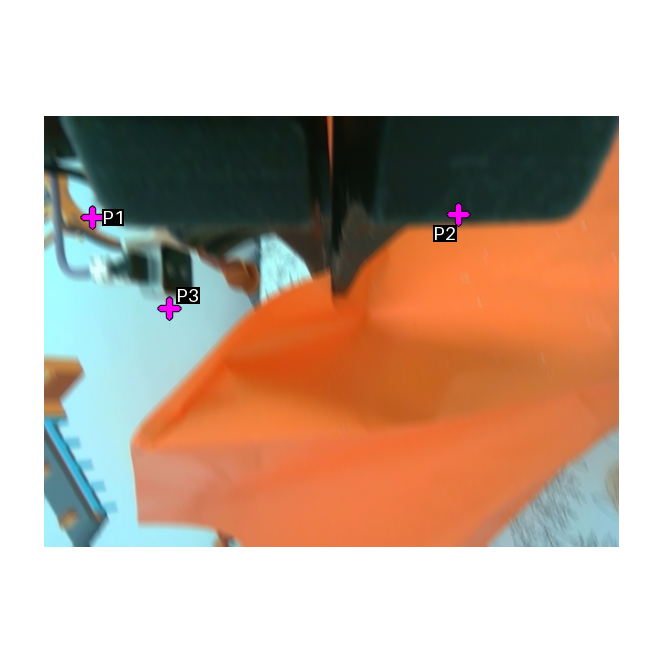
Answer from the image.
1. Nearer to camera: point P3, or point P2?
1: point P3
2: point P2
2
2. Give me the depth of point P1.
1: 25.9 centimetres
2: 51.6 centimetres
2
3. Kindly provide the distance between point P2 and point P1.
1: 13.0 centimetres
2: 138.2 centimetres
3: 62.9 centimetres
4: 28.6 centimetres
3
